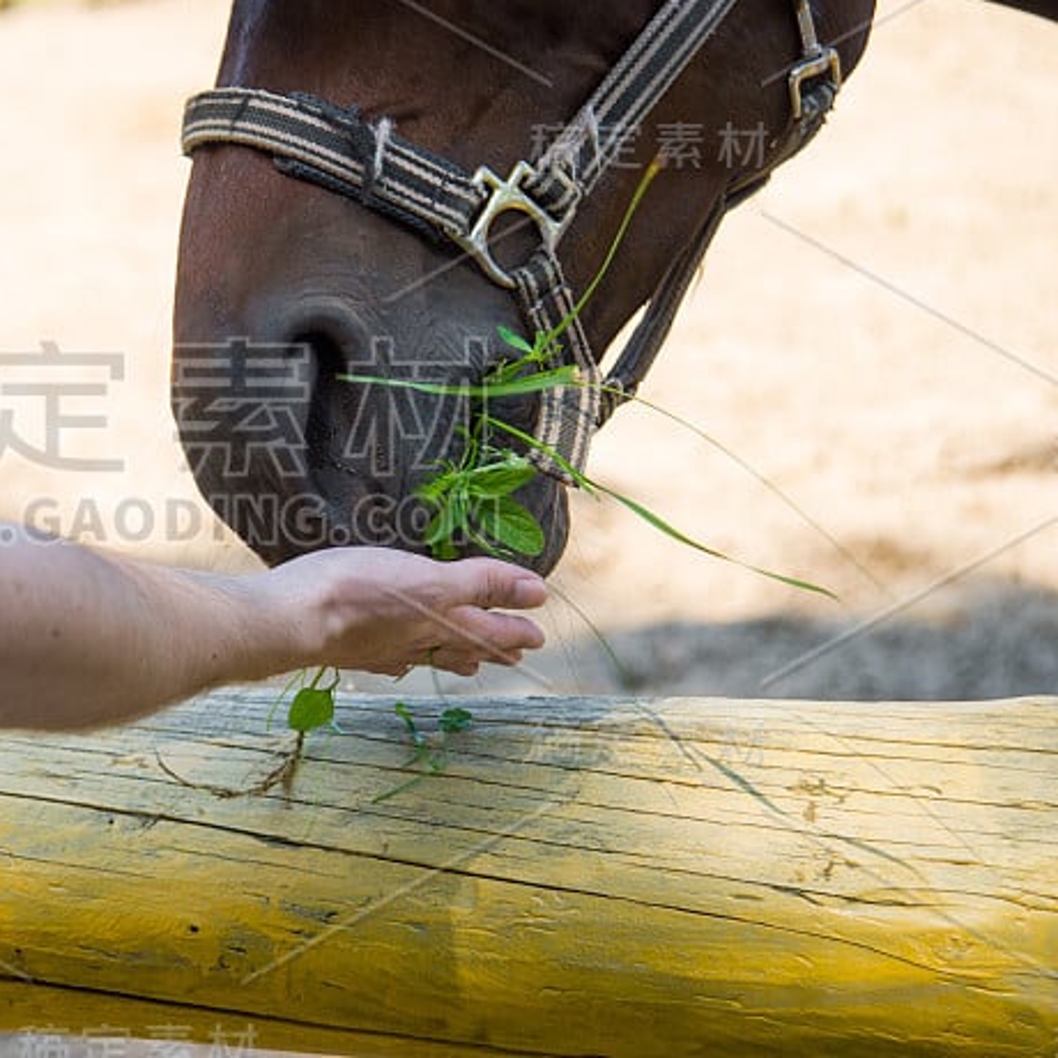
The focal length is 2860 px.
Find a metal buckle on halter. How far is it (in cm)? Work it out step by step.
Location: (520, 205)
Edge pixels: (477, 263), (557, 166)
Size in the image = √((557 − 477)² + (263 − 166)²) = 126 px
Real size ≈ 6.0 cm
Depth = focal length × real size / size in the image = 2860 × 6.0 / 126 = 136.2 cm
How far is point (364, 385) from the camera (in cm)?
131.6
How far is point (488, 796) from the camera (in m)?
1.27
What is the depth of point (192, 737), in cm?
134.7
